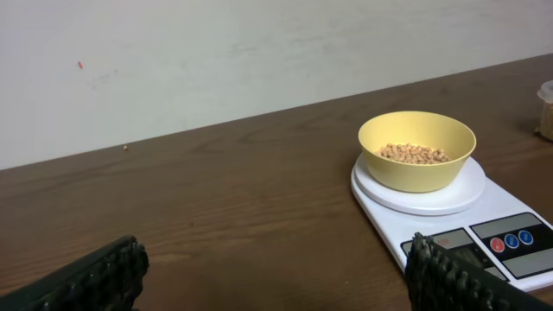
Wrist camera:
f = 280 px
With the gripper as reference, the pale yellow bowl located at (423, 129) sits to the right.
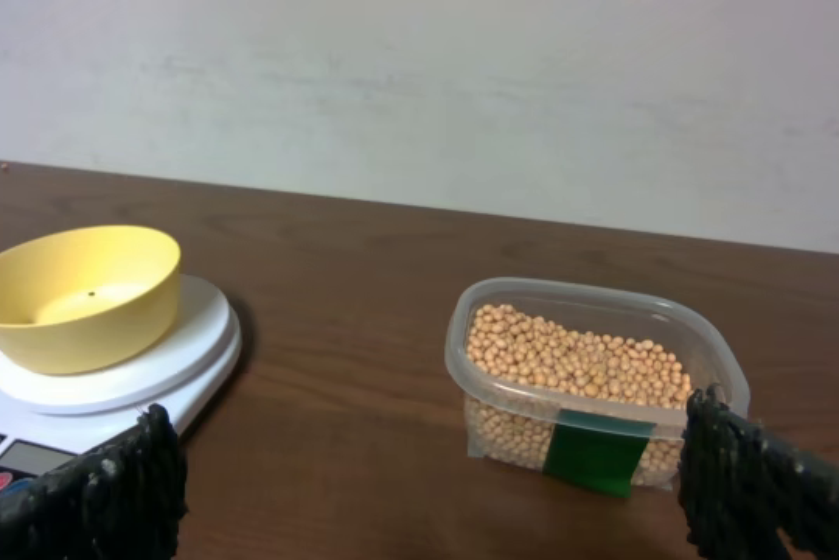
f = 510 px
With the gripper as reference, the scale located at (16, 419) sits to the left.
